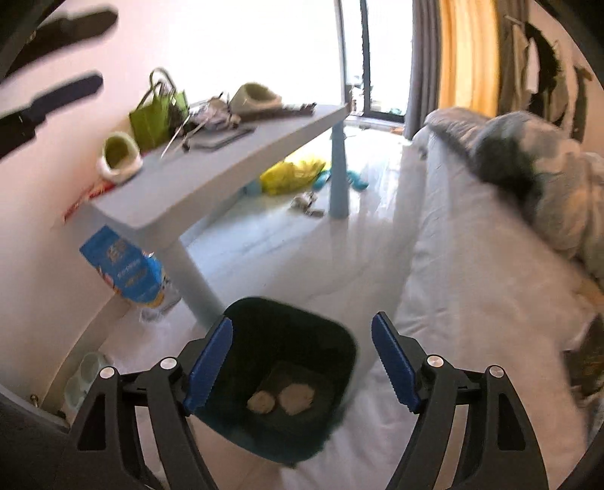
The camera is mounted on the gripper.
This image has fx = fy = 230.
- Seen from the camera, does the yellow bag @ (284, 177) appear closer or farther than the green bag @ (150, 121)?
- Farther.
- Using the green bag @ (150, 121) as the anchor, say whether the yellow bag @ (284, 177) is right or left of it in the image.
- Right.
